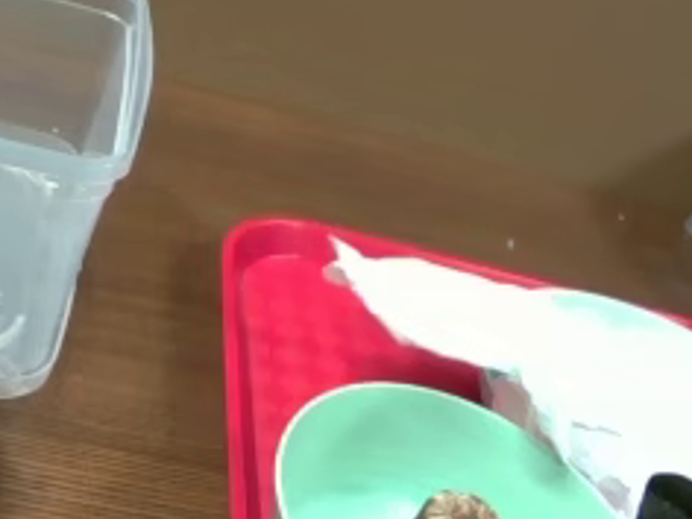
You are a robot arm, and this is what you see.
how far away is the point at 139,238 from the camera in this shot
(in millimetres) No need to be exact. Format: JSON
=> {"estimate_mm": 444}
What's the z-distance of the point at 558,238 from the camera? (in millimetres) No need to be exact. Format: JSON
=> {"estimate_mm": 617}
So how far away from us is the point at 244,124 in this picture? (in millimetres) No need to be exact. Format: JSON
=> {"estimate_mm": 593}
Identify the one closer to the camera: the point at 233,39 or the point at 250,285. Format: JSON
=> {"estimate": "point at 250,285"}
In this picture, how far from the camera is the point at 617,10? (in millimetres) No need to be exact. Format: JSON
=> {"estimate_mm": 630}
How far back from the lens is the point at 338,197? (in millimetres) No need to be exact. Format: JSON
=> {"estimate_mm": 555}
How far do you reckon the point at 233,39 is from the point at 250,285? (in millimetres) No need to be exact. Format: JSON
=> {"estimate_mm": 221}
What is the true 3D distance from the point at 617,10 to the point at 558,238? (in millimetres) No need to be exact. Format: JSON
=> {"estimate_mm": 151}
